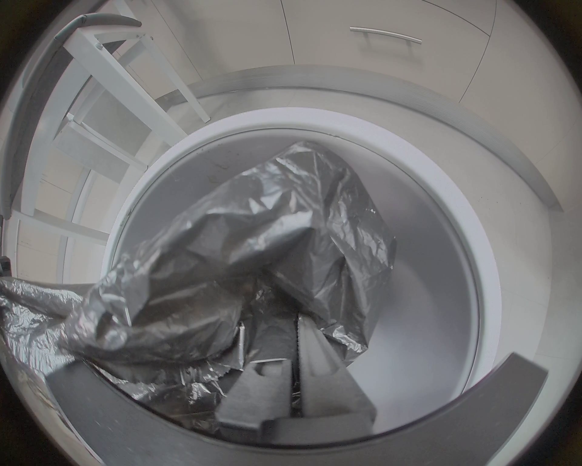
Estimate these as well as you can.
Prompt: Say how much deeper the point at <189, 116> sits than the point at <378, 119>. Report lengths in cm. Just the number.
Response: 16.5

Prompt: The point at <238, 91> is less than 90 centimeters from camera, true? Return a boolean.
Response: true

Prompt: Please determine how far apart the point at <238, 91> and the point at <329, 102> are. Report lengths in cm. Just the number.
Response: 39.2

